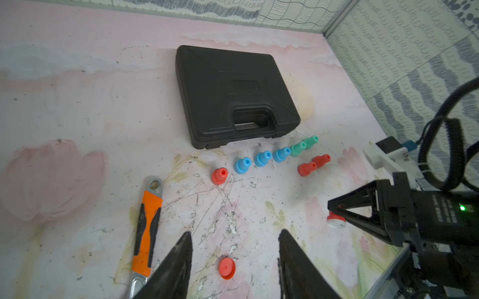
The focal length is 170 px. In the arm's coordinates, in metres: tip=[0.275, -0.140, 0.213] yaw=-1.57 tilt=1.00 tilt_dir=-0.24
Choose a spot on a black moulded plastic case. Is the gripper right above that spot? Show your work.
Black moulded plastic case: pixel (232, 91)
Going straight down, the gripper lands at: (191, 240)
Offset right in the picture ≈ 0.039 m
Offset up in the picture ≈ 0.234 m
Picture right, in the arm's axes = (cos(yaw), sin(yaw)) = (cos(-1.57), sin(-1.57)) = (0.001, -1.000)
Picture up, in the arm's axes = (-sin(yaw), cos(yaw)) = (1.000, 0.001)
Move = offset right × picture right + offset up × picture up = 0.039 × (0.001, -1.000) + 0.234 × (1.000, 0.001) = (0.234, -0.039) m
New position = tip + move = (0.275, -0.140) + (0.234, -0.039) = (0.509, -0.179) m
Distance to move = √(0.234² + (-0.039)²) = 0.237 m
Lined up (within 0.02 m)? 0.237 ≥ 0.02, so no
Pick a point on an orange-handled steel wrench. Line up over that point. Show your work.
Orange-handled steel wrench: pixel (146, 225)
Going straight down, the gripper lands at: (191, 240)
Offset right in the picture ≈ -0.066 m
Offset up in the picture ≈ 0.018 m
Picture right, in the arm's axes = (cos(yaw), sin(yaw)) = (cos(-1.57), sin(-1.57)) = (0.001, -1.000)
Picture up, in the arm's axes = (-sin(yaw), cos(yaw)) = (1.000, 0.001)
Move = offset right × picture right + offset up × picture up = -0.066 × (0.001, -1.000) + 0.018 × (1.000, 0.001) = (0.018, 0.066) m
New position = tip + move = (0.275, -0.140) + (0.018, 0.066) = (0.293, -0.074) m
Distance to move = √(0.018² + 0.066²) = 0.068 m
Already lined up (within 0.02 m)? 0.068 ≥ 0.02, so no
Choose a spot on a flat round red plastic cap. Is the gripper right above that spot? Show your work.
Flat round red plastic cap: pixel (227, 267)
Going straight down, the gripper lands at: (191, 240)
Offset right in the picture ≈ 0.058 m
Offset up in the picture ≈ -0.035 m
Picture right, in the arm's axes = (cos(yaw), sin(yaw)) = (cos(-1.57), sin(-1.57)) = (0.001, -1.000)
Picture up, in the arm's axes = (-sin(yaw), cos(yaw)) = (1.000, 0.001)
Move = offset right × picture right + offset up × picture up = 0.058 × (0.001, -1.000) + (-0.035) × (1.000, 0.001) = (-0.035, -0.058) m
New position = tip + move = (0.275, -0.140) + (-0.035, -0.058) = (0.240, -0.198) m
Distance to move = √((-0.035)² + (-0.058)²) = 0.068 m
Lined up (within 0.02 m)? 0.068 ≥ 0.02, so no
